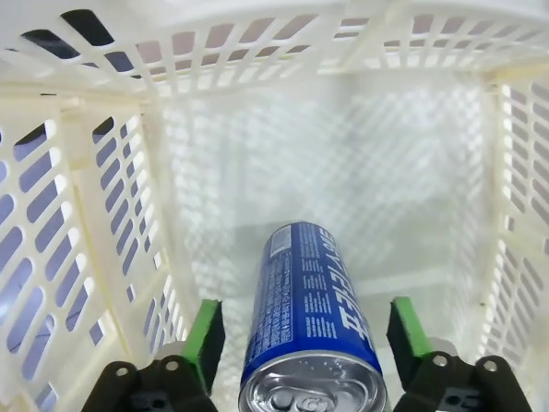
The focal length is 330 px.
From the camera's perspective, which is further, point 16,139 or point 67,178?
point 67,178

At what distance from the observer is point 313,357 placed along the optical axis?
0.315 feet

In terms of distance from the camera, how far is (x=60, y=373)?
93 mm

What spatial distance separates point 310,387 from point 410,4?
11.7 cm

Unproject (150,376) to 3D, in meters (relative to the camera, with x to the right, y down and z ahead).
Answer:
(-0.039, 0.052, 0.089)

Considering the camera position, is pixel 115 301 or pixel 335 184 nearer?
pixel 115 301

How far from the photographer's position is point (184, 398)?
8.0 centimetres

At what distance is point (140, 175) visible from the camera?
0.19 m

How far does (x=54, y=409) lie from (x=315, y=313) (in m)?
0.10

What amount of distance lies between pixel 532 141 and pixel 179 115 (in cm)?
21.8

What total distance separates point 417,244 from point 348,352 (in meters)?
0.15

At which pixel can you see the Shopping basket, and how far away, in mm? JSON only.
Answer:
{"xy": [71, 264], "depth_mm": 116}

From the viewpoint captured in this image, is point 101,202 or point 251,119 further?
point 251,119

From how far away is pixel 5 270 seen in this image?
0.08 meters

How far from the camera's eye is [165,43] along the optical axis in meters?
0.09

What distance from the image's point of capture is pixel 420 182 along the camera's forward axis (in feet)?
0.68

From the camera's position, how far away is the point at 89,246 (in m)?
0.13

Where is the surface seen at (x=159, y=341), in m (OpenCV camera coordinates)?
(-0.070, 0.082, 0.184)
